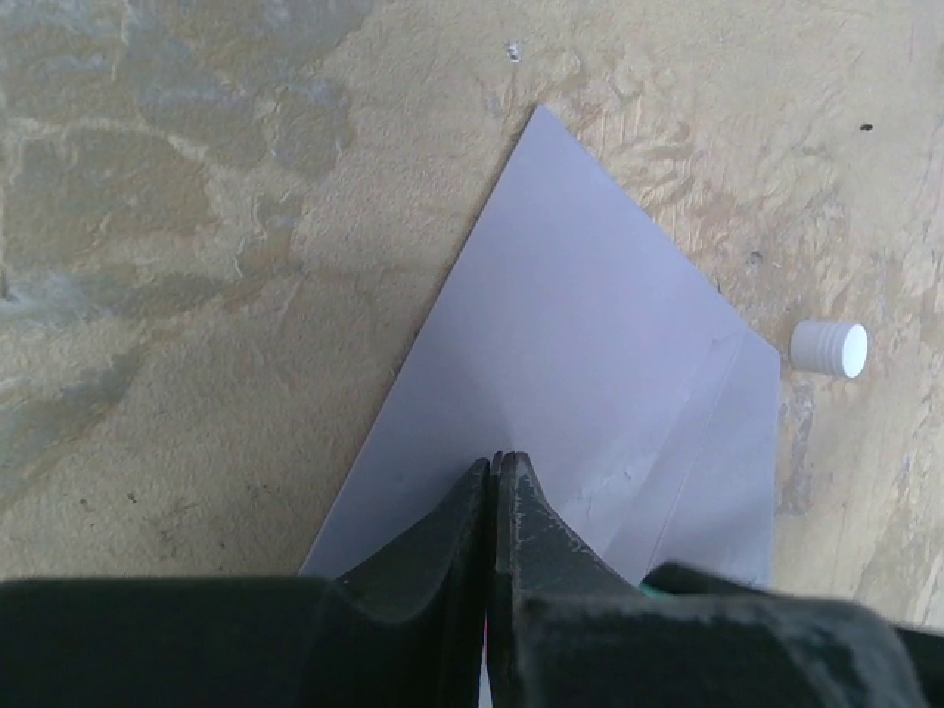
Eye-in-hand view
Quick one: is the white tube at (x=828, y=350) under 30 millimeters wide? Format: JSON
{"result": true}

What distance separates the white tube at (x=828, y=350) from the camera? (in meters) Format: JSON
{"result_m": 0.229}

